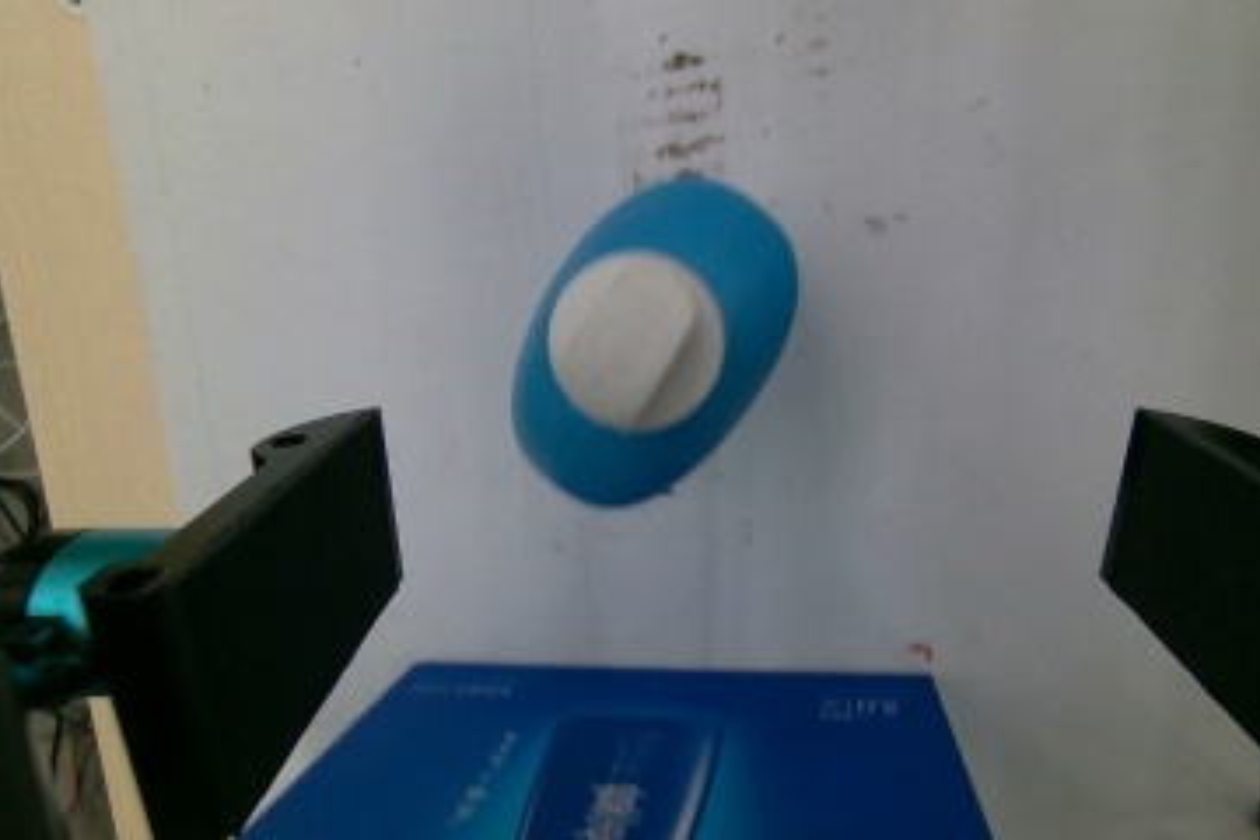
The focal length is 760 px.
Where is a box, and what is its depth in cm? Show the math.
Position in the image: (498, 750)
Opposite edges: (330, 752), (957, 752)
Apparent span = 957 - 330 = 627 px
Physical span ~ 24.1 cm
Distance from the camera = focal length * physical span / apparent span = 760 * 24.1 / 627 = 29.2 cm
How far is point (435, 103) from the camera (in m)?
0.323
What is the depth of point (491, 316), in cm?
33.6
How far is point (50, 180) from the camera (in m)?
0.370
